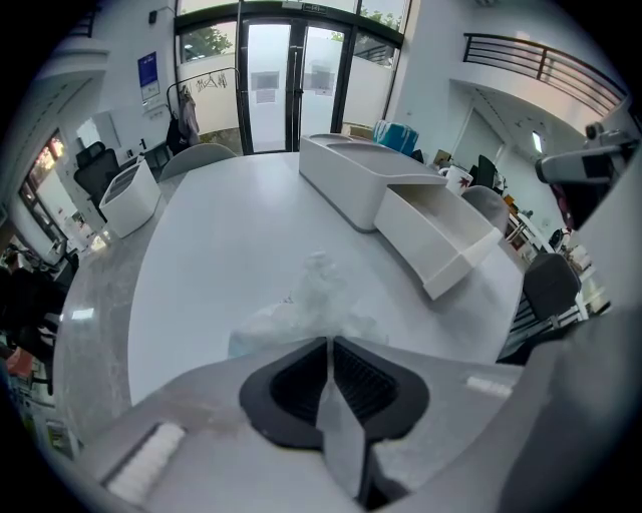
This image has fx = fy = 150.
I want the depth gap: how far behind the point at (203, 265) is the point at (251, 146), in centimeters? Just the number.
182.8
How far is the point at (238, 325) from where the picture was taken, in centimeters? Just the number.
11.9
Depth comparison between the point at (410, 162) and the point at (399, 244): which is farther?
point at (410, 162)
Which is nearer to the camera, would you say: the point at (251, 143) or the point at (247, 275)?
point at (247, 275)
